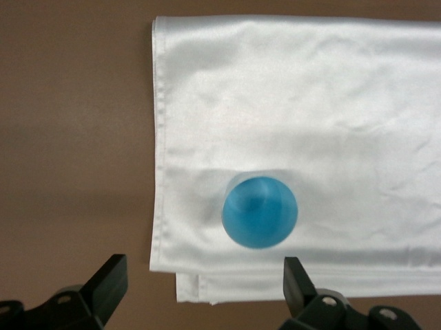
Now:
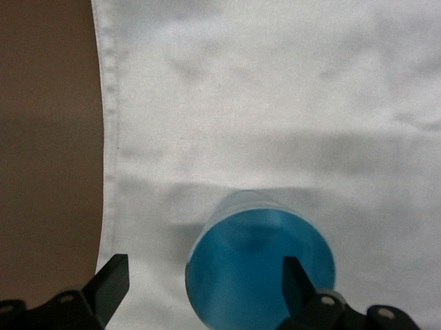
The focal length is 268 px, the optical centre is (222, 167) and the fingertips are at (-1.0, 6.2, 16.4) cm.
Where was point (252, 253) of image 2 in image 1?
[252, 210]
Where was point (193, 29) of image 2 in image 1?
[211, 73]
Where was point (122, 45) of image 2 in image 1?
[169, 85]
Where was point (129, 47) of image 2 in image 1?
[172, 86]
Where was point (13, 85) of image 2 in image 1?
[94, 110]
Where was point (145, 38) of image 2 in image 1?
[182, 80]
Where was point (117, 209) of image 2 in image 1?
[164, 187]
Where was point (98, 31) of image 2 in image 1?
[155, 78]
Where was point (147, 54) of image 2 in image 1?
[183, 89]
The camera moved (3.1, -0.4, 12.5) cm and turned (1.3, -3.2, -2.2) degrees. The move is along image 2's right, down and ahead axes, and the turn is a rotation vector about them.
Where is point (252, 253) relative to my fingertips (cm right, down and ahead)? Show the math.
Same point in image 1: (252, 210)
Lens distortion: small
Without the rotation = (252, 210) rotated by (-1.3, 3.2, 2.2) degrees = (266, 218)
Parallax in y = 218 - 253 = -35 px
Pixels from centre = 218 - 167 = 51 px
Depth = (focal length × move down - pixels from centre × move ahead) / parallax = (268 × (-0.4) - 51 × 12.5) / (-35) = (-107.2 - 637.5) / (-35) = -744.7 / (-35) = 21.3 cm
Right of the camera = (x - centre x) × depth / focal length = (252 - 222) × 21.3 / 268 = 2.4 cm
Down from the camera = (y - centre y) × depth / focal length = (253 - 167) × 21.3 / 268 = 6.8 cm
Offset = (right, down, depth) - fingertips = (2.4, 6.8, 21.3) - (-1.0, 6.2, 16.4) = (3.4, 0.6, 4.9) cm
Between the fingers? no
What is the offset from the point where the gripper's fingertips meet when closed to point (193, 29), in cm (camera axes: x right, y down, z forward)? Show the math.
Same point in image 1: (211, 73)
Lens distortion: small
Without the rotation = (211, 73) rotated by (-1.3, 3.2, 2.2) degrees = (229, 80)
Parallax in y = 80 - 29 = 51 px
Pixels from centre = 80 - 167 = -87 px
Depth = (focal length × move down - pixels from centre × move ahead) / parallax = (268 × (-0.4) - (-87) × 12.5) / 51 = (-107.2 - (-1087.5)) / 51 = 980.3 / 51 = 19.2 cm
Right of the camera ≈ -2.1 cm
Down from the camera ≈ -10.0 cm
Offset = (right, down, depth) - fingertips = (-2.1, -10.0, 19.2) - (-1.0, 6.2, 16.4) = (-1.1, -16.2, 2.8) cm
Between the fingers? no
